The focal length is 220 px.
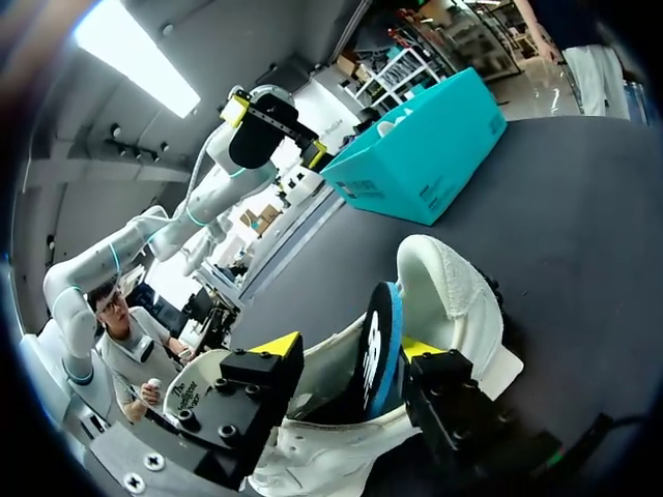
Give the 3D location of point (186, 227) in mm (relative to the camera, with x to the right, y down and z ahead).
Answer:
(-426, -73, 459)

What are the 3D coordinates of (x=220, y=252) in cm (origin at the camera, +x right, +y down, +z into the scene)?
(-253.2, -5.3, 379.0)

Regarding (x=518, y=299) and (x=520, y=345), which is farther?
(x=518, y=299)

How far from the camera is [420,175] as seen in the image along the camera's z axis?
0.866 ft

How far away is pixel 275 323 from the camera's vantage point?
18.78 inches

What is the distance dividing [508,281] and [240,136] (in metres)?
0.352

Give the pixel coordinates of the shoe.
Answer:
(456, 300)

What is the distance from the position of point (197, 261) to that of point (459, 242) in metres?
1.933

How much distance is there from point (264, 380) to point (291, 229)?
1264 millimetres

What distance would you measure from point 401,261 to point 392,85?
13.134ft

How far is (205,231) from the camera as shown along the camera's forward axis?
4.947 feet

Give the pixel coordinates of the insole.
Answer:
(378, 347)

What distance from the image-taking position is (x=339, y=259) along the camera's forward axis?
456 millimetres

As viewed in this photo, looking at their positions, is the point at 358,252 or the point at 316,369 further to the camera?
the point at 358,252

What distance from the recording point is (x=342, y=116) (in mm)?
3940

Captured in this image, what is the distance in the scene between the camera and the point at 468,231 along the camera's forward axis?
23.3 cm

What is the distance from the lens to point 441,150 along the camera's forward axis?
0.262 metres

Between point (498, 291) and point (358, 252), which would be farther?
point (358, 252)

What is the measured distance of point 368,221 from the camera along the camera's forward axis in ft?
1.560
